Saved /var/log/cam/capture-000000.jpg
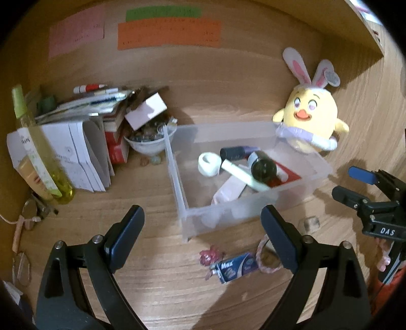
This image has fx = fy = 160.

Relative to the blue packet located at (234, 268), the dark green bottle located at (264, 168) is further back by 69 mm.
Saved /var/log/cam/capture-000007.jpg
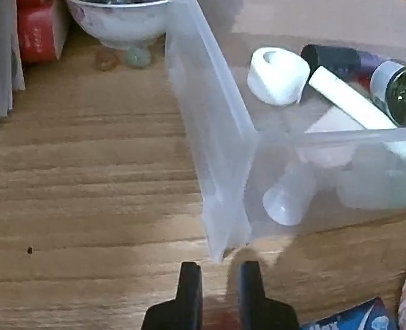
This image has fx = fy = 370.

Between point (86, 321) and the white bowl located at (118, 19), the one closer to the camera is point (86, 321).
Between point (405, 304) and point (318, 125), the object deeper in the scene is point (318, 125).
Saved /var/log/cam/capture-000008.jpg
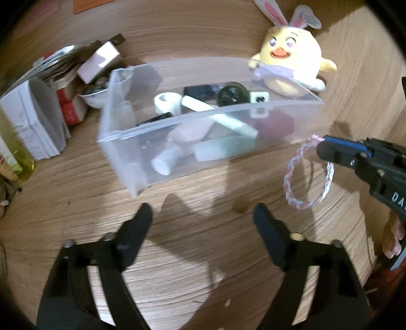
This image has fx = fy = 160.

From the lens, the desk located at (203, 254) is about 113 mm away.
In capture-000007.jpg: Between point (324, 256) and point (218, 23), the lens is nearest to point (324, 256).
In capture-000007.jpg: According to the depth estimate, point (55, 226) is 169 mm from the camera.
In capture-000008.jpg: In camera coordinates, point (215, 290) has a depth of 93 mm.
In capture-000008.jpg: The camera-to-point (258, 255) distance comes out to 112 mm.
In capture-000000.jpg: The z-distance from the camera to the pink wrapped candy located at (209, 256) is 167 mm.
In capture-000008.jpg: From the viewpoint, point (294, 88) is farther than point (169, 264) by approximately 88 mm.
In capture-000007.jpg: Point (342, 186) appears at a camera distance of 148 mm.
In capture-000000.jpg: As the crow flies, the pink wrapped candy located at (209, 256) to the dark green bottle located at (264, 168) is 146 mm.
